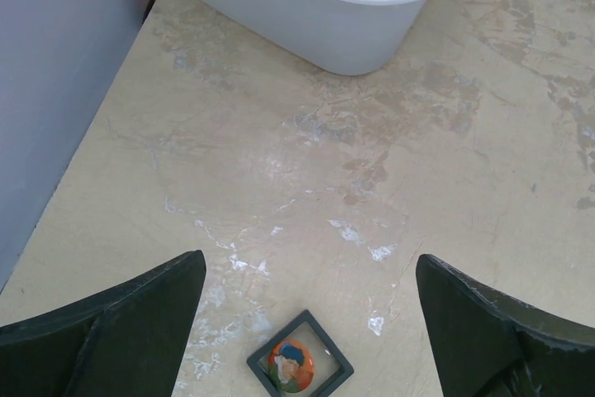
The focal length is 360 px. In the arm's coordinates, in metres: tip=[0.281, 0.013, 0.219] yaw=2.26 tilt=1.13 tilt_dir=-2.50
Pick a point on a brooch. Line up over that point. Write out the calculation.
Brooch: at (290, 366)
Spot straight below the gripper: (298, 285)
Offset right in the picture ≈ -0.005 m
Offset up in the picture ≈ -0.070 m
Picture right, in the arm's axes = (cos(yaw), sin(yaw)) = (cos(2.26), sin(2.26)) = (-0.636, 0.772)
Picture up, in the arm's axes = (-sin(yaw), cos(yaw)) = (-0.772, -0.636)
Move = offset right · picture right + offset up · picture up = -0.005 · (-0.636, 0.772) + (-0.070) · (-0.772, -0.636) = (0.057, 0.041) m
New position = tip + move = (0.281, 0.013) + (0.057, 0.041) = (0.338, 0.054) m
Length of the move = √(0.057² + 0.041²) = 0.070 m
Lined up to begin with (within 0.02 m)? 0.070 ≥ 0.02, so no
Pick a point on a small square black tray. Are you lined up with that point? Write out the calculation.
Small square black tray: at (337, 361)
Spot straight below the gripper: (298, 285)
Offset right in the picture ≈ 0.039 m
Offset up in the picture ≈ -0.069 m
Picture right, in the arm's axes = (cos(yaw), sin(yaw)) = (cos(2.26), sin(2.26)) = (-0.636, 0.772)
Picture up, in the arm's axes = (-sin(yaw), cos(yaw)) = (-0.772, -0.636)
Move = offset right · picture right + offset up · picture up = 0.039 · (-0.636, 0.772) + (-0.069) · (-0.772, -0.636) = (0.028, 0.074) m
New position = tip + move = (0.281, 0.013) + (0.028, 0.074) = (0.309, 0.087) m
Length of the move = √(0.028² + 0.074²) = 0.079 m
Lined up (within 0.02 m)? 0.079 ≥ 0.02, so no
